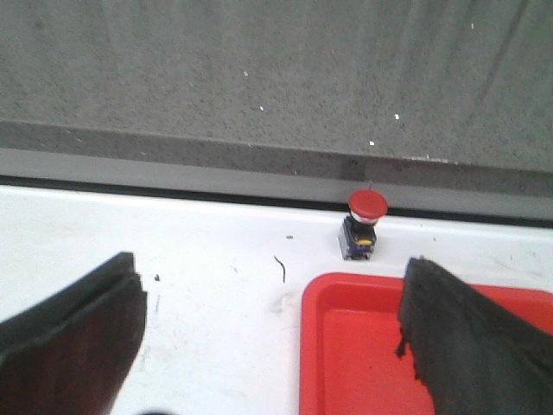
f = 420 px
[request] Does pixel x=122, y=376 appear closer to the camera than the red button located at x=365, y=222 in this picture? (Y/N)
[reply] Y.
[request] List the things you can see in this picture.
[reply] A small dark object with a round red top, a red tray, a white surface, a grey speckled panel behind it, and two dark gripper fingers.
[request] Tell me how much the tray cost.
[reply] I can't tell what the red tray cost from a photo.
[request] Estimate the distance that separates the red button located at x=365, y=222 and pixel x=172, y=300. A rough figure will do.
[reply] ~20 centimetres
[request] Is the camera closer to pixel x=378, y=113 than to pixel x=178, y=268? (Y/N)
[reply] N.
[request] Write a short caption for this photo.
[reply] Robot gripper over a white work surface
